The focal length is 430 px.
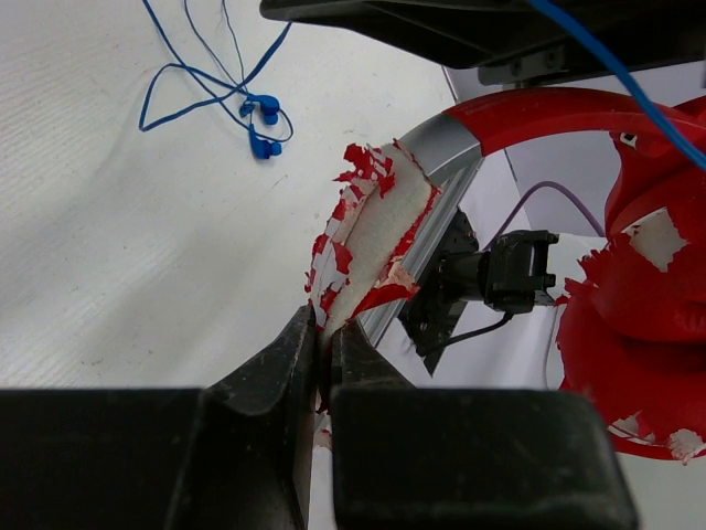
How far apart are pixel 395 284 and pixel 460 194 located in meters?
0.53

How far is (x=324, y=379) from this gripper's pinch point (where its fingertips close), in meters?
0.03

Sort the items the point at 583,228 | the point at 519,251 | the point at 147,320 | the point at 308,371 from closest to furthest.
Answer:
the point at 308,371 < the point at 147,320 < the point at 519,251 < the point at 583,228

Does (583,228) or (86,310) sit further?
(583,228)

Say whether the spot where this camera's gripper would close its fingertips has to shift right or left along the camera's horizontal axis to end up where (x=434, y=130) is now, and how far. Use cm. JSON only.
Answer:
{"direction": "right", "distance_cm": 2.8}

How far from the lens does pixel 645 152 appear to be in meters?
0.12

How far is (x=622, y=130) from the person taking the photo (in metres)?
0.11

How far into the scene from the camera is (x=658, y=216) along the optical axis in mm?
130

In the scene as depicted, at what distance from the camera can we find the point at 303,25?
1.332 feet

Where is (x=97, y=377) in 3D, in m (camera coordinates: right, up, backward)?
(-0.154, -0.067, -0.268)

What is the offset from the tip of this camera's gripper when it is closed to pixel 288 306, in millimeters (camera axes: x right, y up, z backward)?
(-44, -16, -232)

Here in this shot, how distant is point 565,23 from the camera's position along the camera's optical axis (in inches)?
4.07

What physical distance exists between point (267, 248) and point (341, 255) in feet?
0.86

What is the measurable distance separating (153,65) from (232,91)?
6.3cm

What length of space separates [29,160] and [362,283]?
0.24 meters

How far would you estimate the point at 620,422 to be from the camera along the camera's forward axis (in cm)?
15.8

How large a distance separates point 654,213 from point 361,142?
359mm

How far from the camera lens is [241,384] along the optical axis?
8.1 cm

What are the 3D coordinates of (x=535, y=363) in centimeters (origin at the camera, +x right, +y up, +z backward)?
(36.1, -17.9, -81.5)

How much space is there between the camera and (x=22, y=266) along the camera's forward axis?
24.2 centimetres

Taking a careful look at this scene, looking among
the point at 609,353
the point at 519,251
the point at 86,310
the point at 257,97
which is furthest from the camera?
the point at 519,251

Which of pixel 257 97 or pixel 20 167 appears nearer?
pixel 20 167

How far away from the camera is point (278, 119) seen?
381 mm

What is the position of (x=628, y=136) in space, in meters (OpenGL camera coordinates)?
(0.081, 0.038, -0.122)

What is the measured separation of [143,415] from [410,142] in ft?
0.30

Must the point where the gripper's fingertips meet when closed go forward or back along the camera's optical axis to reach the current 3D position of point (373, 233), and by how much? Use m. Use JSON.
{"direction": "back", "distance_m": 0.042}
